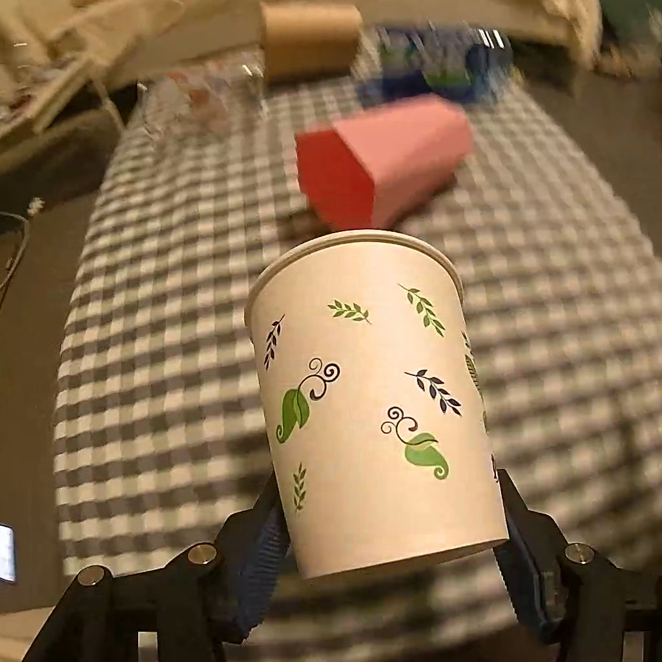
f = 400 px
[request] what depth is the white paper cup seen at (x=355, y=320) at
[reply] roughly 9.1 centimeters
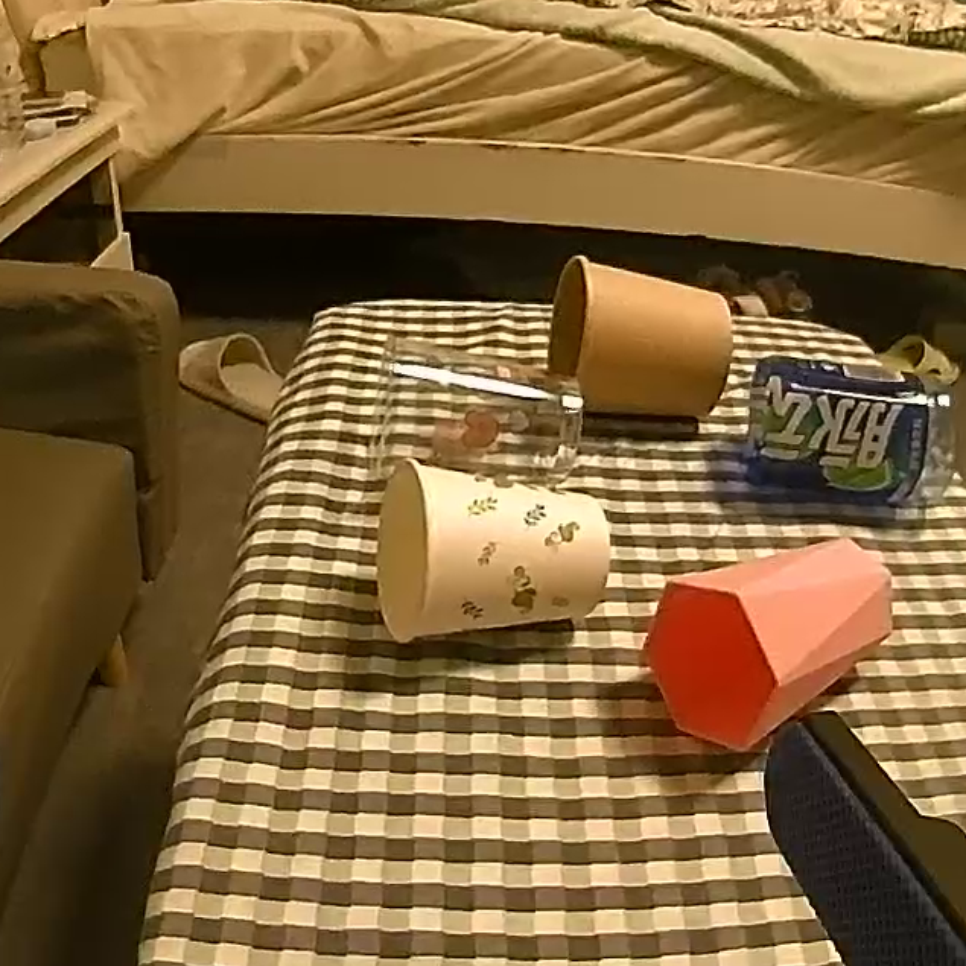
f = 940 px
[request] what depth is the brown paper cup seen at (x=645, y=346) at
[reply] roughly 47.8 centimeters
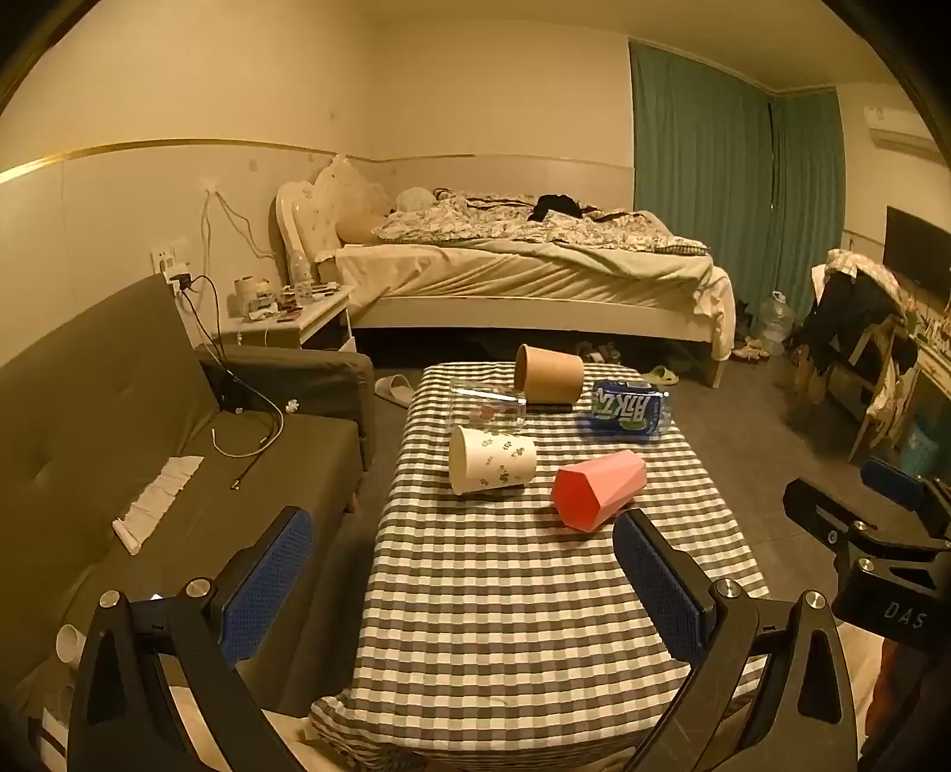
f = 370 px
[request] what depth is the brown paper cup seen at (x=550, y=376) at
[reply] roughly 49.3 centimeters
